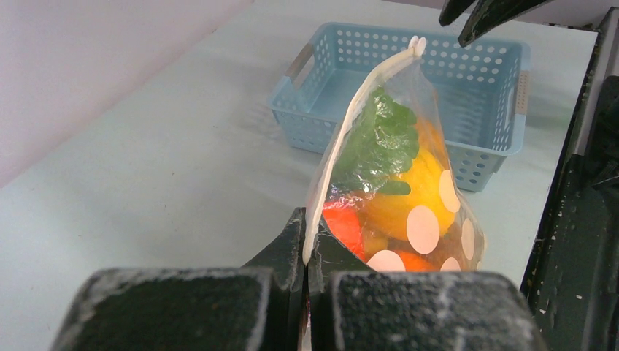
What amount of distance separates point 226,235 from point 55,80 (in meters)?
0.420

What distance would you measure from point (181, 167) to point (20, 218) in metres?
0.243

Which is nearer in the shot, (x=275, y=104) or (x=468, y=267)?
(x=468, y=267)

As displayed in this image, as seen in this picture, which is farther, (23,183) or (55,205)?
(23,183)

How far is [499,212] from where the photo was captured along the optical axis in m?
0.362

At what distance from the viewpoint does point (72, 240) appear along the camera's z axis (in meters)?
0.422

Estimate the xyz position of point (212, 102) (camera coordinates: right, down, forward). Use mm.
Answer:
(-177, -130, 561)

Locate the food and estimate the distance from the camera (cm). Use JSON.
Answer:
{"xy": [405, 193], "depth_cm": 19.8}

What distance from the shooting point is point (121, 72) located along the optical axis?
1.973 feet

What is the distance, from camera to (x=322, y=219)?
126 millimetres

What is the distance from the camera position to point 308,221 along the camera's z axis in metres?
0.122

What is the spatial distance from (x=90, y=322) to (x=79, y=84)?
0.676m

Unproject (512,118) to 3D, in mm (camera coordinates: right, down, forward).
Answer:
(222, -64, 344)

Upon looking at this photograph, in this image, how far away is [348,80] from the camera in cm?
53.8

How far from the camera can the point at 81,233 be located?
42.5 cm

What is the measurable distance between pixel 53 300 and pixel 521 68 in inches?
24.81

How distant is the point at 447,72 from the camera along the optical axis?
1.581 feet

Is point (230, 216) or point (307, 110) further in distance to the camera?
point (307, 110)

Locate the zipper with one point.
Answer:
(344,126)
